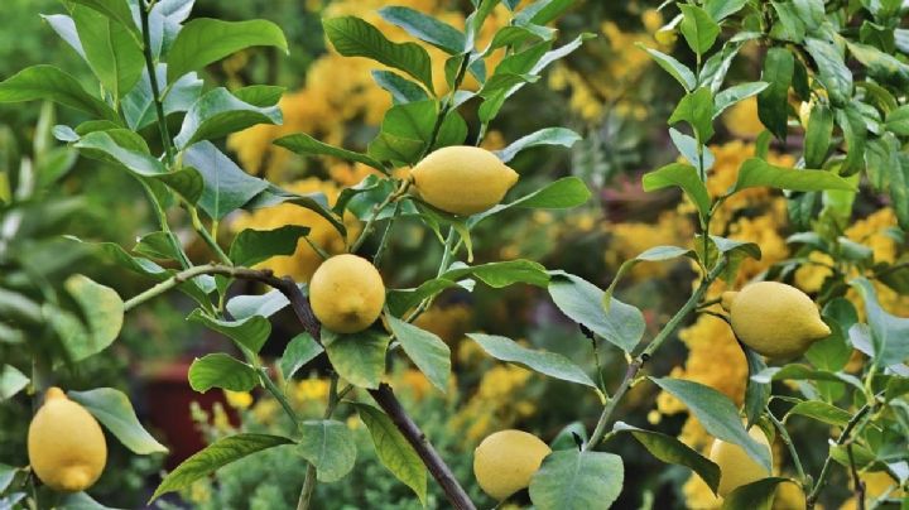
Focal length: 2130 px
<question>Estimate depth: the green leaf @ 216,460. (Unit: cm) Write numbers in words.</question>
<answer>one hundred sixty centimetres</answer>
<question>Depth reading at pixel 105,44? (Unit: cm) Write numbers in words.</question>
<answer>one hundred sixty centimetres</answer>
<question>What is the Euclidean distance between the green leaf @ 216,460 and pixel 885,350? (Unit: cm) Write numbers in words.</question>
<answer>fifty-two centimetres</answer>
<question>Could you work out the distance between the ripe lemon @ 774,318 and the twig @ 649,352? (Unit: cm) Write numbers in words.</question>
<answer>twelve centimetres</answer>
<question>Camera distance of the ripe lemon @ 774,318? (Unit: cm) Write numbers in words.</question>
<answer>one hundred fifty-eight centimetres</answer>
